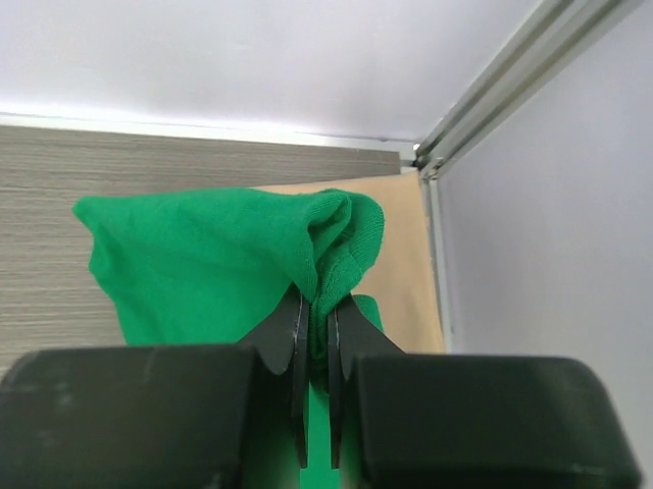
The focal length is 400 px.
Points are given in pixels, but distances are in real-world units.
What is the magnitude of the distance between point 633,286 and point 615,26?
15.5 cm

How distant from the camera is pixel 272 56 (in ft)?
1.002

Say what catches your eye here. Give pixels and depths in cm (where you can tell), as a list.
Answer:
- green t-shirt (205, 260)
- tan t-shirt (407, 256): 36.7 cm

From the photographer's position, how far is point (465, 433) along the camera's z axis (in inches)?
1.21

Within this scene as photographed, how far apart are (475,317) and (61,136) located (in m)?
0.412

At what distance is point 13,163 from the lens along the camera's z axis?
0.338 metres

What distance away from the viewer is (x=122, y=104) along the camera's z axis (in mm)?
352

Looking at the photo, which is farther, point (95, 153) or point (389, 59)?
point (95, 153)

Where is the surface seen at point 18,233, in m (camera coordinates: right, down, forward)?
(-0.254, -0.008, 0.325)

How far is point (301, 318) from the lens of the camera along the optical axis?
106 millimetres

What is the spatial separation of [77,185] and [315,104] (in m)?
0.222

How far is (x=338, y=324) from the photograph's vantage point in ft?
0.331

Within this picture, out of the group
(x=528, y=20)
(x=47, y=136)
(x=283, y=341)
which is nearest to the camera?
(x=283, y=341)

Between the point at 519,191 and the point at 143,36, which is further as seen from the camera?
the point at 519,191

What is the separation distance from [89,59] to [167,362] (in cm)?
34.7

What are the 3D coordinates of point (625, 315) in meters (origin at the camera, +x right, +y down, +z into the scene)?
(0.172, 0.041, 0.228)

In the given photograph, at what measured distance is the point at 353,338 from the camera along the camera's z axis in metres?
0.090

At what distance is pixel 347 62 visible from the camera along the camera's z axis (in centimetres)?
31.5
